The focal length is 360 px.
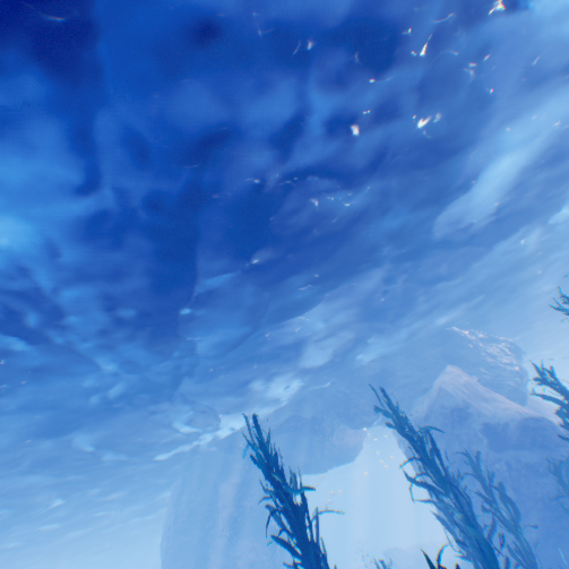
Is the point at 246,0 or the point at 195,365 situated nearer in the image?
the point at 246,0

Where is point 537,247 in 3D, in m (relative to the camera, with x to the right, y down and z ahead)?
(10.43, -1.51, 15.60)

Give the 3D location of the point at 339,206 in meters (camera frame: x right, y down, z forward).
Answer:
(1.38, -1.97, 9.35)

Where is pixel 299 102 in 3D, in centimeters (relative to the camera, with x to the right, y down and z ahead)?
(25, -335, 680)

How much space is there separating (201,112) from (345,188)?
3991 mm

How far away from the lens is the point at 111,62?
5.23 meters

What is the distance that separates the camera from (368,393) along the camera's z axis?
1922 cm

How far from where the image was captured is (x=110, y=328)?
975 cm

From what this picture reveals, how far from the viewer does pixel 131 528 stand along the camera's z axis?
3348 centimetres

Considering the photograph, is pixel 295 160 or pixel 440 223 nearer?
pixel 295 160

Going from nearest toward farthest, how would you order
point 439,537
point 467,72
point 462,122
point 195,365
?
1. point 467,72
2. point 462,122
3. point 195,365
4. point 439,537

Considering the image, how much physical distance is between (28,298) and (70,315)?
1089 millimetres

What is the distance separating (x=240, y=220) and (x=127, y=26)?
4.19m

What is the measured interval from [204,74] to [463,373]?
15.8 meters

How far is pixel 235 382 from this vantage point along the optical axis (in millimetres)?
15551

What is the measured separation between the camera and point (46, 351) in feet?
31.2

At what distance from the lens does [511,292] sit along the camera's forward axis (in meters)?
18.8

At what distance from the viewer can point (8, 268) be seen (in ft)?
23.5

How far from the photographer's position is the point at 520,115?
9227mm

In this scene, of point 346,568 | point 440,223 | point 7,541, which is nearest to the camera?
point 440,223

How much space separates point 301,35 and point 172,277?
5.87 meters

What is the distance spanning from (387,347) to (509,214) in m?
8.59
